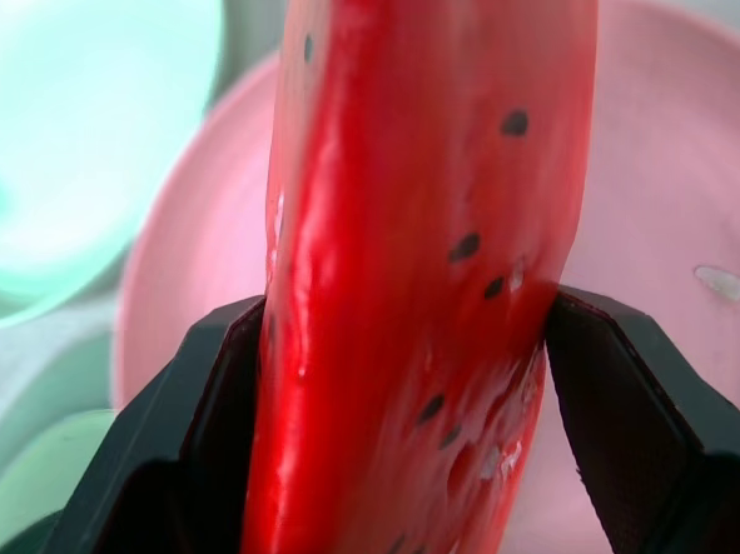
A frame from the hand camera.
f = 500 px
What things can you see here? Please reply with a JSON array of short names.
["red object with dark spots", "pink plate", "pale green dishes", "dark gripper fingers"]

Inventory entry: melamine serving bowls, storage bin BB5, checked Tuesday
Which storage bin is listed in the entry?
BB5

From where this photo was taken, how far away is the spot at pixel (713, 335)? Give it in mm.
around 126 millimeters

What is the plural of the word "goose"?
Geese

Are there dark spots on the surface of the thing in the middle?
Yes, there are.

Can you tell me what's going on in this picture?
Two dark gripper fingers are on either side of a shiny red object with dark seed-like spots, above a pink plate with green dishes to the left.

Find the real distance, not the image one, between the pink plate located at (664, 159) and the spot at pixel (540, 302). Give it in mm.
around 83 millimeters

